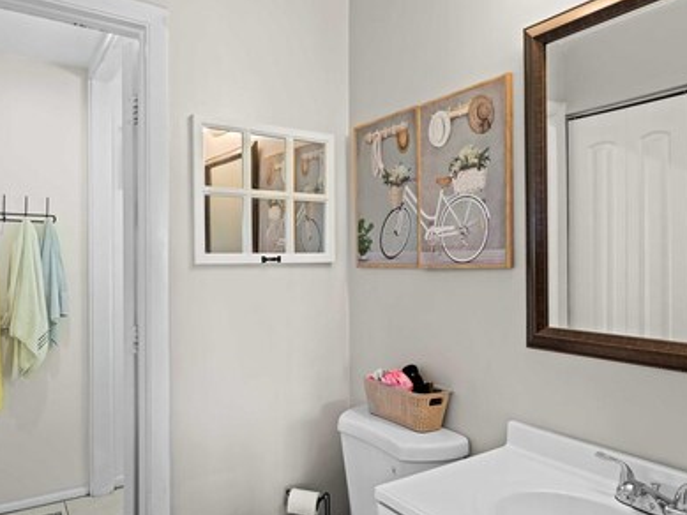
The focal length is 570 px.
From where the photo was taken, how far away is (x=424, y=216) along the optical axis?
177cm

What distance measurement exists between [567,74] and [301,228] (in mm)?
994

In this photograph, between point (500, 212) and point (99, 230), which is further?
point (99, 230)

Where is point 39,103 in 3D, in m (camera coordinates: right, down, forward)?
(-1.61, -0.82, 2.96)

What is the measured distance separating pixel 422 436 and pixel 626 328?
2.12 ft

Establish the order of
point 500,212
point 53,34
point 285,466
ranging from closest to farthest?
point 500,212
point 285,466
point 53,34

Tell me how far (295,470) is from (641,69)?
1.59 meters

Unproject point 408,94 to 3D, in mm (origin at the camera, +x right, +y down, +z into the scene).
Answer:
(209, -528, 1853)

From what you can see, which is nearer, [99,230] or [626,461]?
[626,461]

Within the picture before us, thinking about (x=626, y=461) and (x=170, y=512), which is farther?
(x=170, y=512)

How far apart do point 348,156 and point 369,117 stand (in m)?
0.17

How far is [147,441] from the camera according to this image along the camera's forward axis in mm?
1683

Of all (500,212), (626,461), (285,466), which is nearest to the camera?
(626,461)

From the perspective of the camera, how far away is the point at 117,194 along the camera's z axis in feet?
10.2

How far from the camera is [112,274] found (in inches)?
123

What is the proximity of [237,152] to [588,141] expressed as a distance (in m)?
1.06

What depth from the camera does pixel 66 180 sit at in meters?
3.05

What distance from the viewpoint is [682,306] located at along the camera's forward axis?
118 centimetres

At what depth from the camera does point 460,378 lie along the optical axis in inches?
66.0

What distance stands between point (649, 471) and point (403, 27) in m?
1.45

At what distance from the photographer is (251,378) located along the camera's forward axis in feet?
6.22

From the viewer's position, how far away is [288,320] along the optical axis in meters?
1.98

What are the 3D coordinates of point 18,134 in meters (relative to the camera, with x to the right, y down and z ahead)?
(-1.69, -0.64, 2.91)
